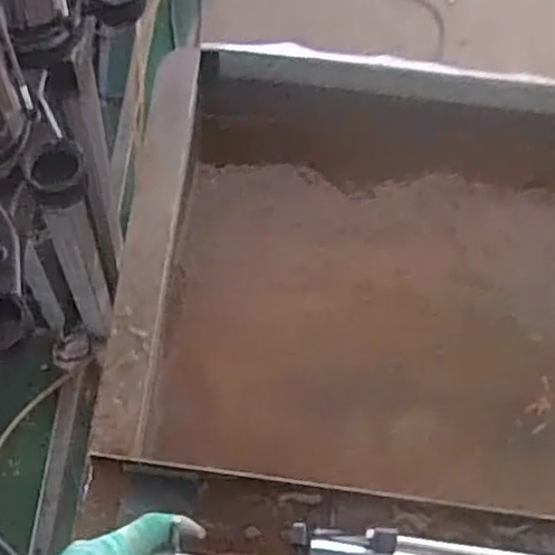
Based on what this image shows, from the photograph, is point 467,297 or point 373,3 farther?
point 373,3

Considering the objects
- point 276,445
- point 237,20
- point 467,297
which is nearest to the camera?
point 276,445

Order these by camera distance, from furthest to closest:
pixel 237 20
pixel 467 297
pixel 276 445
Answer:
pixel 237 20
pixel 467 297
pixel 276 445

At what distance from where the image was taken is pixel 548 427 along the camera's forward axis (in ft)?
2.743

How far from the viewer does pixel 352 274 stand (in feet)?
2.693

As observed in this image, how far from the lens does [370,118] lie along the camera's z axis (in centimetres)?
87.2

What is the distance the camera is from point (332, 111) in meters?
0.869

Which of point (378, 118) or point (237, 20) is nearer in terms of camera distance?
point (378, 118)

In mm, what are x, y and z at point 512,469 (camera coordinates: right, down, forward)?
(251, 209, 824)

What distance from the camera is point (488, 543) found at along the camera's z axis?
1.964 ft

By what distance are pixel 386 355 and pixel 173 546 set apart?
387mm

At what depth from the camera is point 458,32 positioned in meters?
1.785

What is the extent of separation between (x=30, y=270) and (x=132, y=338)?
1.773 ft

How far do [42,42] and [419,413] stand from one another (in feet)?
1.753

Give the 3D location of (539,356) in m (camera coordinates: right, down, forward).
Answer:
(0.282, 0.090, 0.851)

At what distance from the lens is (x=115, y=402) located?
608mm

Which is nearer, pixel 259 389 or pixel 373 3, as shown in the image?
pixel 259 389

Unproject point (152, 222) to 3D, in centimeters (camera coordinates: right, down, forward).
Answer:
(-11.4, -4.9, 67.5)

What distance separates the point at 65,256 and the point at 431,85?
0.486 m

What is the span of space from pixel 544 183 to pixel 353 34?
3.306 feet

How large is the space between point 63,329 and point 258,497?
690 mm

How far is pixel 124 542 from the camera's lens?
47.2 cm

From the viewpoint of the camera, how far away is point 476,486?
80.9 cm
